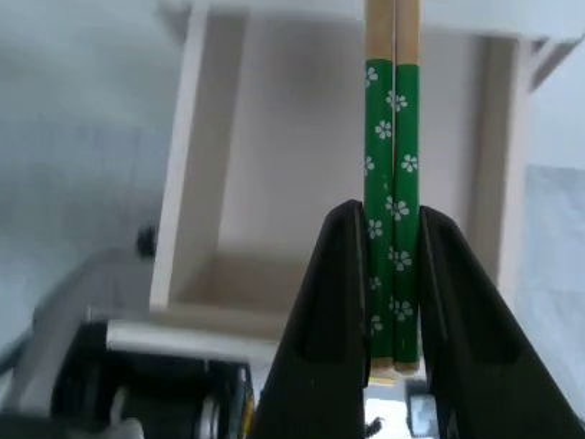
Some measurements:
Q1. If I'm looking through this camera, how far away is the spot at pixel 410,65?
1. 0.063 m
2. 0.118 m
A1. 2

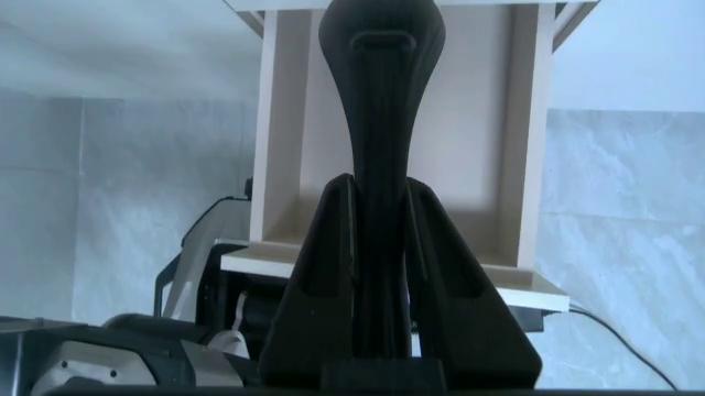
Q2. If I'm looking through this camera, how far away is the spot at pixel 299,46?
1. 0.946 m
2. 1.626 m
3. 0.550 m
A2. 3

